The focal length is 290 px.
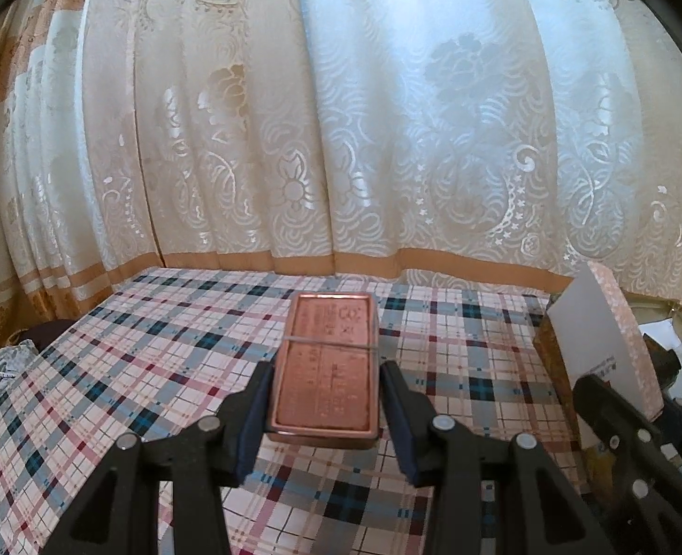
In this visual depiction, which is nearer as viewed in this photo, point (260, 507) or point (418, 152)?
point (260, 507)

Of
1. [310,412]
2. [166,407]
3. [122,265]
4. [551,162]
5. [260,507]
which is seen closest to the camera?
[310,412]

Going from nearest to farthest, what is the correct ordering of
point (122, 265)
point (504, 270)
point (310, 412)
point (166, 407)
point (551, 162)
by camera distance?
point (310, 412) < point (166, 407) < point (551, 162) < point (504, 270) < point (122, 265)

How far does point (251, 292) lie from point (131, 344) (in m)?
0.164

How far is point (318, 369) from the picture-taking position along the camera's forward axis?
11.0 cm

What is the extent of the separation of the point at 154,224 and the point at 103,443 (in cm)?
36.9

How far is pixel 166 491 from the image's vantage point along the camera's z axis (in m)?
0.116

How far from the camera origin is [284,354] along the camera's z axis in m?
0.114

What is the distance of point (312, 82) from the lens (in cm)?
25.5

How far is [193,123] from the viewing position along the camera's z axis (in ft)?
1.015

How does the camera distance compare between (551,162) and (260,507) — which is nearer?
(260,507)

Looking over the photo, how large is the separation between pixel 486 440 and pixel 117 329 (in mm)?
387

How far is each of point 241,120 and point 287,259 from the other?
0.638ft

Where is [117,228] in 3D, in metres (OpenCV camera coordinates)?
(-0.398, -0.097, 0.396)

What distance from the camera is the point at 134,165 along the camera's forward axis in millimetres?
353

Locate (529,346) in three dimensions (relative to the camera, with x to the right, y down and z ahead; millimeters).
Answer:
(186, 63, 232)

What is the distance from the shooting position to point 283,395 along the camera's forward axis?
101 millimetres

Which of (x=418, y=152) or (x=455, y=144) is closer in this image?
(x=455, y=144)

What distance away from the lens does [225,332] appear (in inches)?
10.71

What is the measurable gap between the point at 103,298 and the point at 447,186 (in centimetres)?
70.7

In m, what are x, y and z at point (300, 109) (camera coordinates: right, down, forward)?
(-0.041, -0.184, 0.273)

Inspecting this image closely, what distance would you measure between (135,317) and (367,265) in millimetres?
308

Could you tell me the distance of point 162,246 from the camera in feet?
1.404
